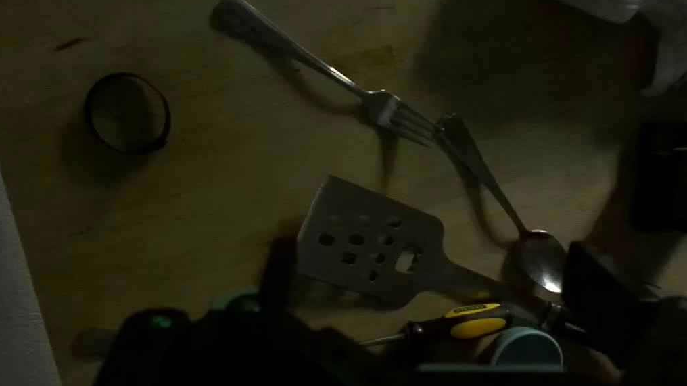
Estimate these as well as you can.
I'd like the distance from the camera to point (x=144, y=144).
Around 0.377 metres.
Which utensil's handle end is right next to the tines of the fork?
The spoon's
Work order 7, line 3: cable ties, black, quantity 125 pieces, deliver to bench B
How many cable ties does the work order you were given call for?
The work order calls for 125 pieces.
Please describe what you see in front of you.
In dim light, a fork, a spoon, a slotted spatula, a dark ring and a tool with a black and yellow handle lie on a light wooden-looking surface, with dark shapes along the bottom edge.
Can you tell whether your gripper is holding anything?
No, it's too dark to tell
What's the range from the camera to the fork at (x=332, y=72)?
I'd say 0.389 metres.
